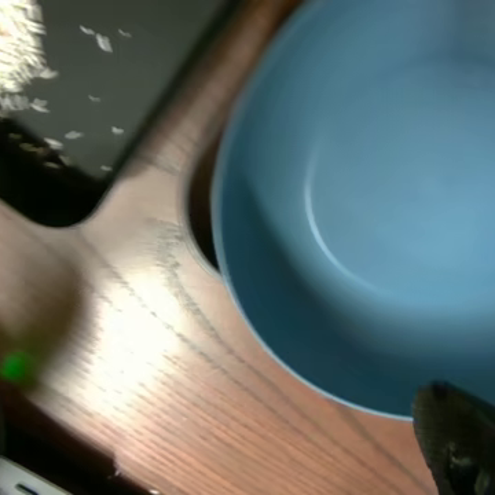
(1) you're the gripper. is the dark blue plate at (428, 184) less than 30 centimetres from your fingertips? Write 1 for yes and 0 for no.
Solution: 1
